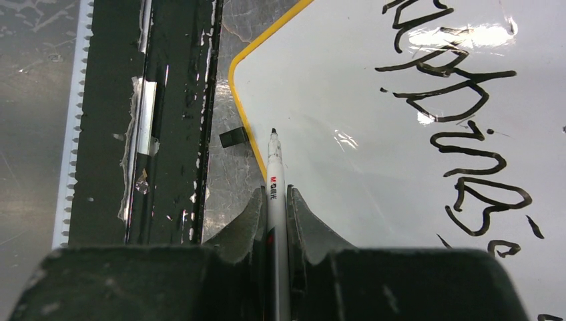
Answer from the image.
**Question:** Please report the distance between the lens and the pen at (273,158). [centimeters]
**Answer:** 16.7 cm

**Question:** depth from camera for the point at (282,195)
[centimeters]
**Answer:** 13.7 cm

**Question:** For this image, determine the depth of the point at (336,51). [centimeters]
**Answer:** 18.9 cm

**Question:** Check which of the point at (528,156) and the point at (304,16) is farther from the camera.
**Answer:** the point at (304,16)

